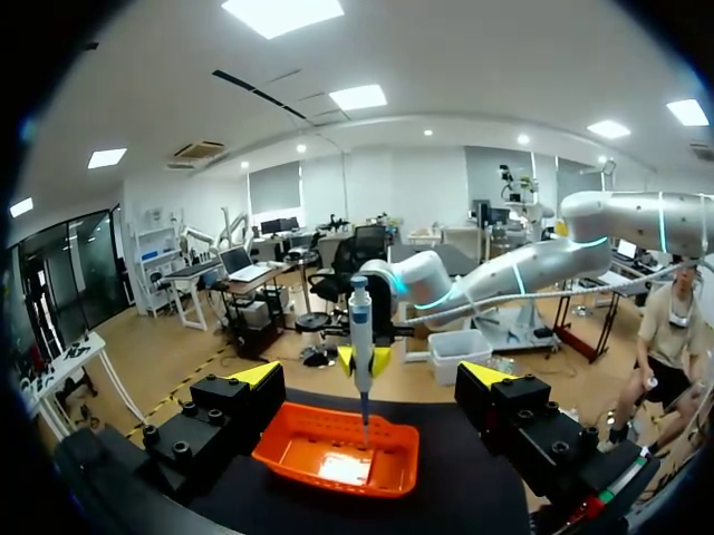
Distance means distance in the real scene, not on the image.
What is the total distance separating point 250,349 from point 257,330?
0.25 m

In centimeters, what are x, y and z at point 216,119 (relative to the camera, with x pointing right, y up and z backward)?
(-186.7, 196.3, -197.3)

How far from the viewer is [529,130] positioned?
2589mm

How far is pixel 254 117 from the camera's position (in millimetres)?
2281

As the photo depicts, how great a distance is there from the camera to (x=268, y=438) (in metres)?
0.36

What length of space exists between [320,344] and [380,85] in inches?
111.02

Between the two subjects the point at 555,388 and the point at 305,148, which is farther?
the point at 305,148

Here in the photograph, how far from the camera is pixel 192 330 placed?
7.978ft

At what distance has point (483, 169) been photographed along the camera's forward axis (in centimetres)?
427.8

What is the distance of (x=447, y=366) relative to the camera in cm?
140.4

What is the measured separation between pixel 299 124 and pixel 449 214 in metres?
3.43

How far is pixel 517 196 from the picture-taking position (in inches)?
64.44

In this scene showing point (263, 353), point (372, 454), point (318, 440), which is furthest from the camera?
point (263, 353)

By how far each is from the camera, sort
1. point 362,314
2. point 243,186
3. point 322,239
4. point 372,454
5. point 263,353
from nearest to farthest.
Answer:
1. point 362,314
2. point 372,454
3. point 263,353
4. point 322,239
5. point 243,186

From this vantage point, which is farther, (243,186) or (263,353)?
(243,186)

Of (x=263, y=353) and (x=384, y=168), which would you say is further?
(x=384, y=168)

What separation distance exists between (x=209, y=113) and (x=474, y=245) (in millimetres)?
5156

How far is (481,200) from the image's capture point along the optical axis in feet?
14.75

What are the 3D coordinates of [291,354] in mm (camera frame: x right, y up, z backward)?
(-706, -707, -2028)

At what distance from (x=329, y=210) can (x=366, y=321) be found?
524.3 centimetres

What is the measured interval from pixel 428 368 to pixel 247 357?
164.9 cm

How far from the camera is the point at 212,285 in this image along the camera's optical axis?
5.442 feet

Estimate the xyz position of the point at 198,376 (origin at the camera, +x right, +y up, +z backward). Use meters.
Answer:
(-1.554, -0.893, -1.612)
